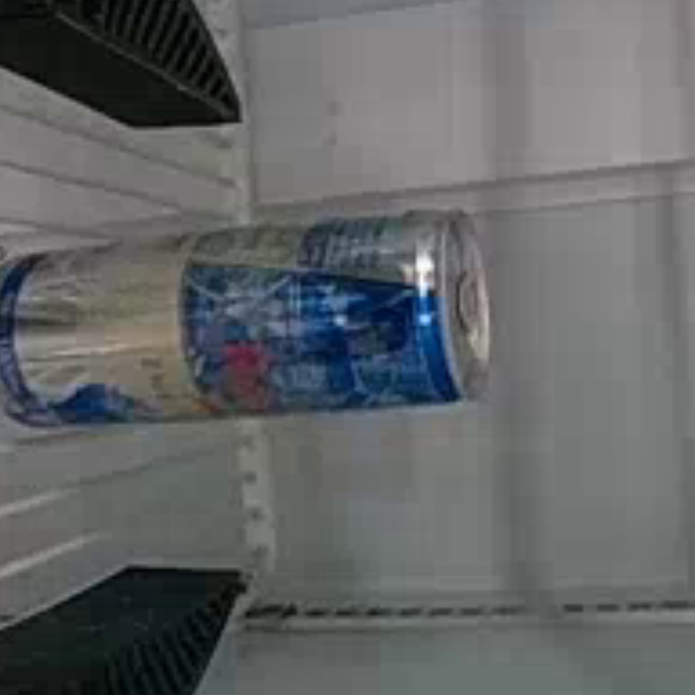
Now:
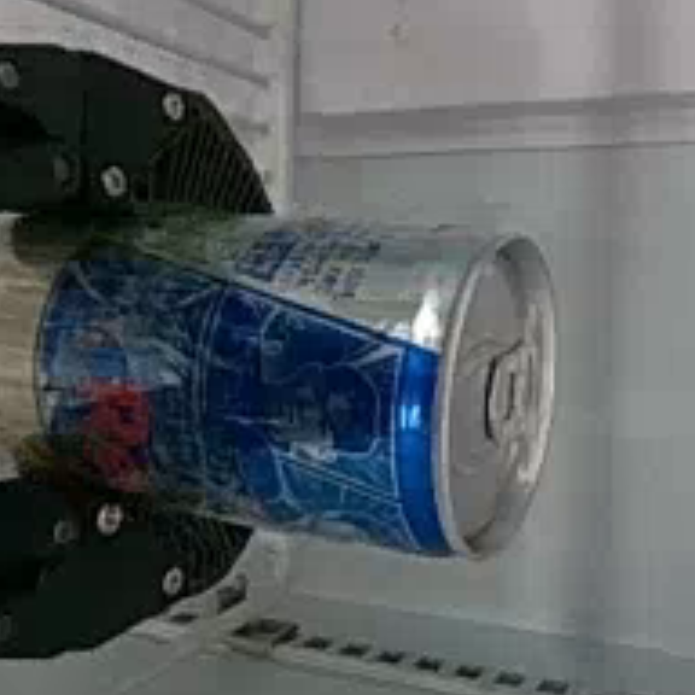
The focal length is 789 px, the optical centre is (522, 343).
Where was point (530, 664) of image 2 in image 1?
[484, 601]
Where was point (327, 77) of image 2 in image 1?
[277, 177]
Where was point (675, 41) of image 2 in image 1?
[540, 139]
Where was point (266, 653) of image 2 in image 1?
[277, 625]
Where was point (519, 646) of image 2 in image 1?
[472, 595]
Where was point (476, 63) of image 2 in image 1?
[395, 160]
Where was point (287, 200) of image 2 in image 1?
hidden
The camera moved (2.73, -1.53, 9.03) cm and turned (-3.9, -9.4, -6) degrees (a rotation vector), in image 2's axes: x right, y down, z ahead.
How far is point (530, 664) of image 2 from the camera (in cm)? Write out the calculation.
In image 1: (484, 601)
Lens distortion: small
With the camera's turn undone = (484, 601) rotated by (3.9, 9.4, 6) degrees = (590, 545)
Parallax in y = 545 - 664 = -119 px
Pixels from centre = 545 - 343 = 202 px
Depth = (focal length * move down - pixels from centre * move ahead) / parallax = (789 * (-1.53) - 202 * 9.03) / (-119) = (-1207.17 - 1824.06) / (-119) = -3031.23 / (-119) = 25.5 cm
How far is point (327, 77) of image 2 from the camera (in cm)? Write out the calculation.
In image 1: (277, 177)
Lens distortion: small
With the camera's turn undone = (277, 177) rotated by (3.9, 9.4, 6) degrees = (431, 109)
Parallax in x = 431 - 327 = 104 px
Pixels from centre = 431 - 522 = -91 px
Depth = (focal length * move right - pixels from centre * move ahead) / parallax = (789 * 2.73 - (-91) * 9.03) / 104 = (2153.97 - (-821.73)) / 104 = 2975.7 / 104 = 28.6 cm
